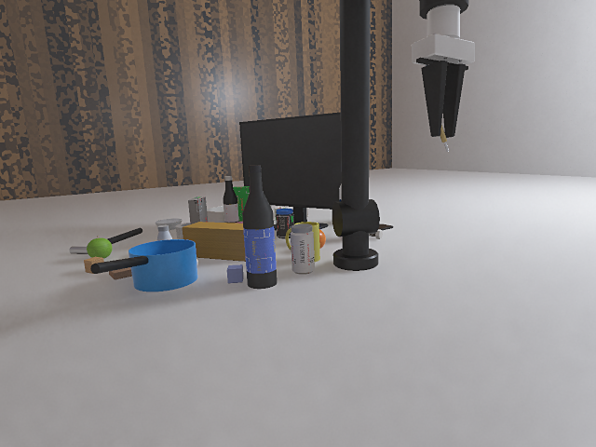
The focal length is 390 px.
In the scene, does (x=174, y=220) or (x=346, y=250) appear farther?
(x=174, y=220)

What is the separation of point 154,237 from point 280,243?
57.0 cm

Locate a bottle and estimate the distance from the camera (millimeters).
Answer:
(259,235), 948 millimeters

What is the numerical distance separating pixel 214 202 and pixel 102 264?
1793 millimetres

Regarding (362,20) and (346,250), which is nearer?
(362,20)

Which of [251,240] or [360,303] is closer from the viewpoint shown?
[360,303]

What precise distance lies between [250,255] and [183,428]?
501mm

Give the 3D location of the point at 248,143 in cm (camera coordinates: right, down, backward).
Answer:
(-22.2, -35.4, -175.4)

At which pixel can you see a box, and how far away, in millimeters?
(217, 240), 1239 millimeters

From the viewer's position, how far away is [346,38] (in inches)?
38.40

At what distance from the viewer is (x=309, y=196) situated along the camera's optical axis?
5.282ft

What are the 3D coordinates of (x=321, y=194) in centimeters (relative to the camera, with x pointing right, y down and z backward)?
(9.5, -11.7, -157.2)

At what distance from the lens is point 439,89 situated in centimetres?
63.2

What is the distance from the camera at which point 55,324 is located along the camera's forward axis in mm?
823

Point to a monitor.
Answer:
(295,160)

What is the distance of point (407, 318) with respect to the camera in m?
0.78

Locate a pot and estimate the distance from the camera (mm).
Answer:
[157,267], 974 mm

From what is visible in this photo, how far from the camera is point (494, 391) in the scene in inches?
21.34

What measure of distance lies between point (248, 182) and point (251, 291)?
0.91 metres

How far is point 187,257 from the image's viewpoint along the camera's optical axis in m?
1.02

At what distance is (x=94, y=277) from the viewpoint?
112.1 centimetres
